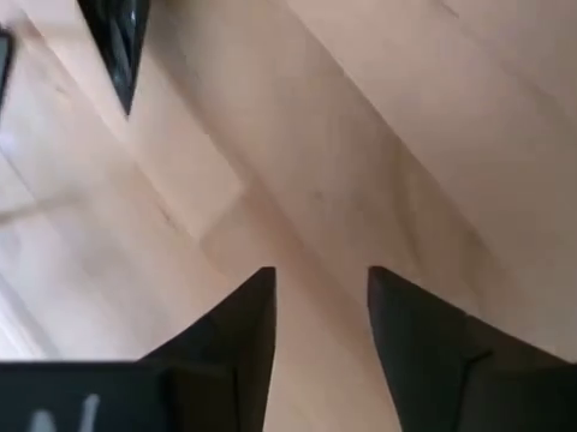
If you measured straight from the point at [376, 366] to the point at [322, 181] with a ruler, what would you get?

65mm.

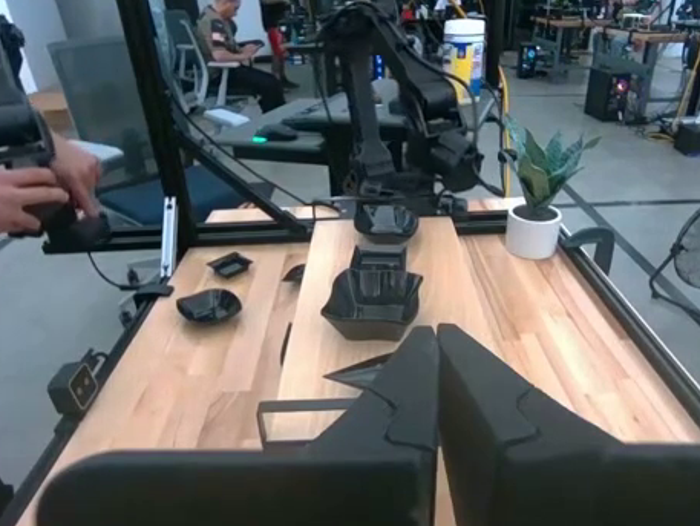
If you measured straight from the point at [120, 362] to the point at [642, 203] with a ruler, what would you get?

3290mm.

